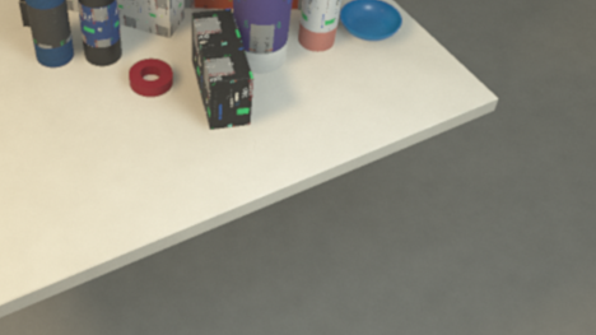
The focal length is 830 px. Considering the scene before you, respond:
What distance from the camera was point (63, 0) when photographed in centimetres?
118.8

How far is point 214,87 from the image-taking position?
114.1cm

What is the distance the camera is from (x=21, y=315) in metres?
1.93

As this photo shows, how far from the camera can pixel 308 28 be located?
131.0 cm

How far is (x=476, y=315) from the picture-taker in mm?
2057

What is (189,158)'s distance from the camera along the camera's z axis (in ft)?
3.83

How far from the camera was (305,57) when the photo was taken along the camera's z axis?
1.33m

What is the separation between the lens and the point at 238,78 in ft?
3.75

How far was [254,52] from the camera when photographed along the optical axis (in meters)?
1.26
